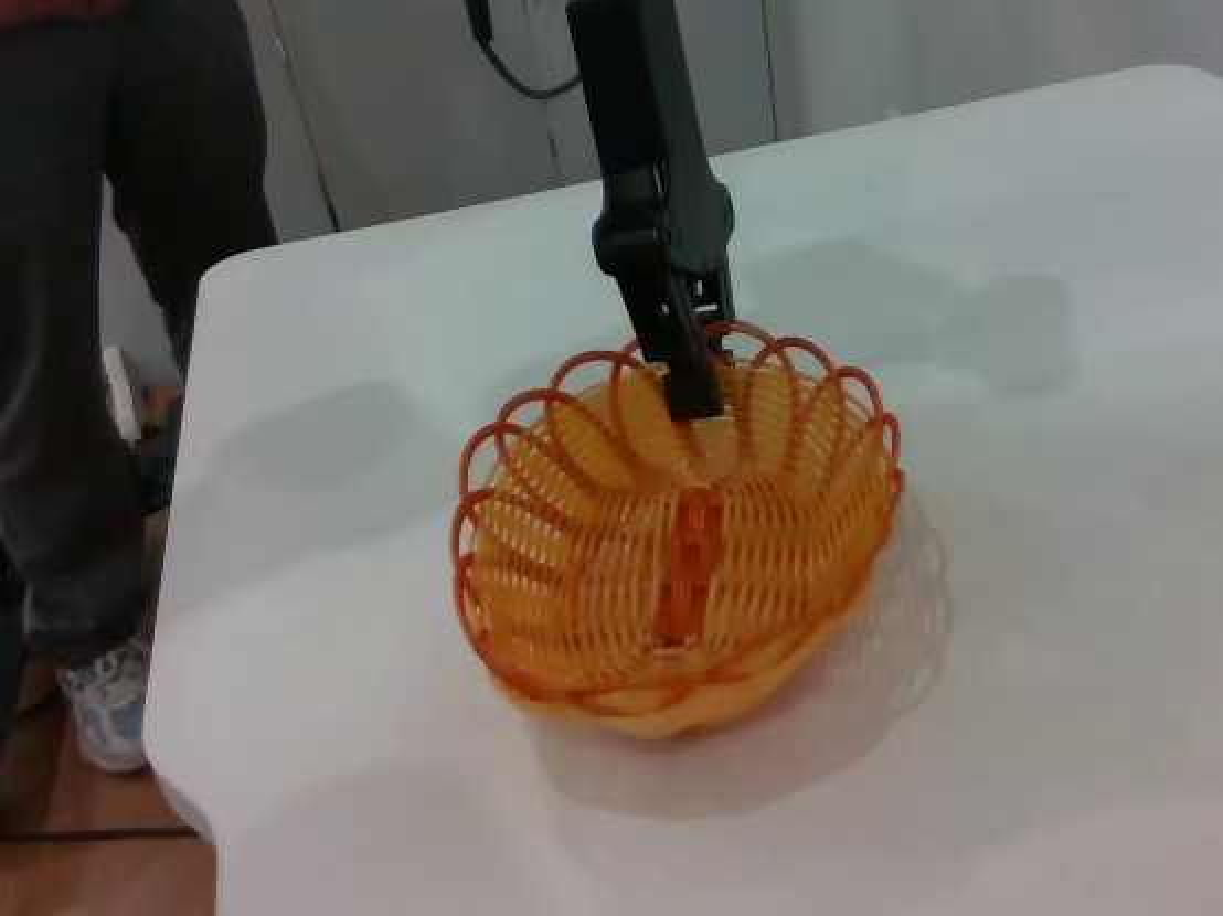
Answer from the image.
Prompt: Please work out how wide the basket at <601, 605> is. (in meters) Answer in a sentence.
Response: The true width of the basket at <601, 605> is 0.141 meters.

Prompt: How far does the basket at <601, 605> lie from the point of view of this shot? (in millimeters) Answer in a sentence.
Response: Looking through the camera, the basket at <601, 605> is about 423 millimeters away.

